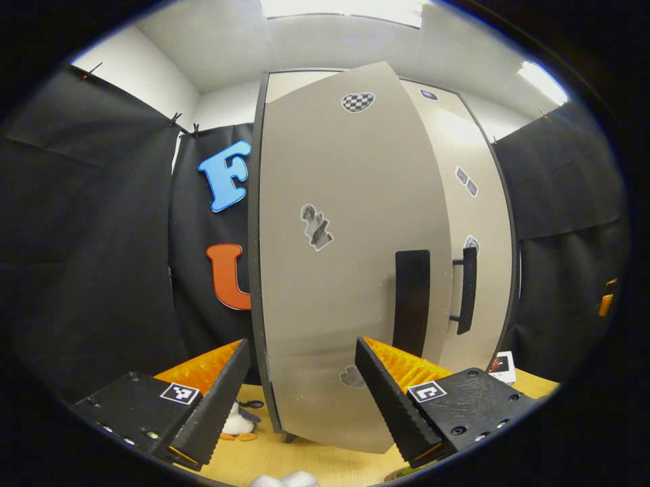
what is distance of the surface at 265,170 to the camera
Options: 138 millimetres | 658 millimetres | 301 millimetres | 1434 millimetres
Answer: 301 millimetres
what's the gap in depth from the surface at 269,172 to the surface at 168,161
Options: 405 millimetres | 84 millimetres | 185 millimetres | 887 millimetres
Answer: 405 millimetres
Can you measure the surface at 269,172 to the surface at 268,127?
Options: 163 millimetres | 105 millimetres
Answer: 105 millimetres
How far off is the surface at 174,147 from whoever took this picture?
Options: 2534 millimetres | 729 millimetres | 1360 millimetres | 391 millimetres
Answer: 729 millimetres
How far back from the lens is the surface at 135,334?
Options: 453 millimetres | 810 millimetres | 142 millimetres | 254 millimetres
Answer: 453 millimetres
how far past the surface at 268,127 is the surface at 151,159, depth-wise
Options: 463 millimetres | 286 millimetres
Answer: 286 millimetres
